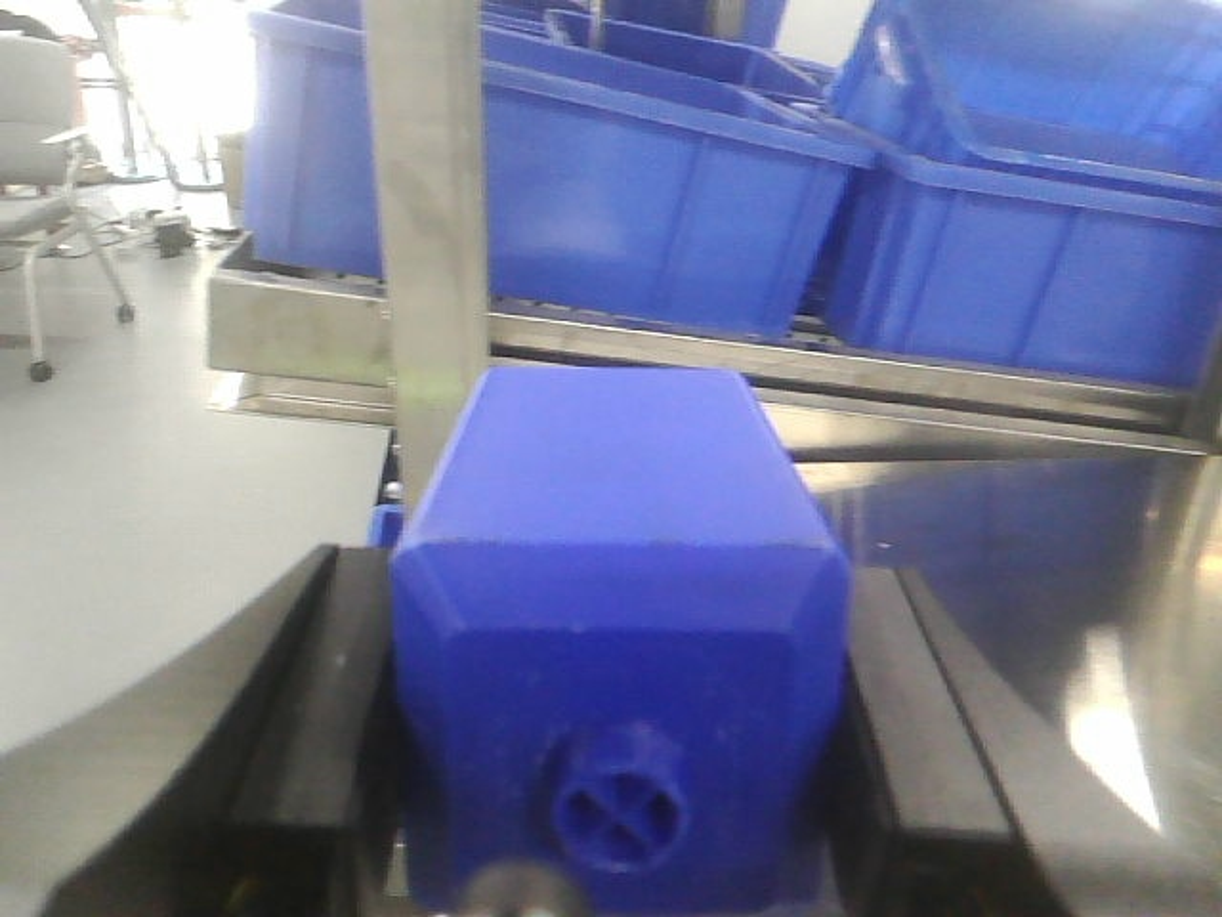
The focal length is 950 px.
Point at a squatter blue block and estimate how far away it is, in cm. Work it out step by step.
Location: (611, 575)
Endpoints: (394, 634), (846, 647)
Apparent span = sqrt((846 - 394)^2 + (647 - 634)^2) = 452 px
Real span: about 4.1 cm
Distance from the camera = focal length * real span / apparent span = 950 * 4.1 / 452 = 8.6 cm
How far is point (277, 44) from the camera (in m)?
0.609
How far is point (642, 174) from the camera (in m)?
0.712
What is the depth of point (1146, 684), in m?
0.488
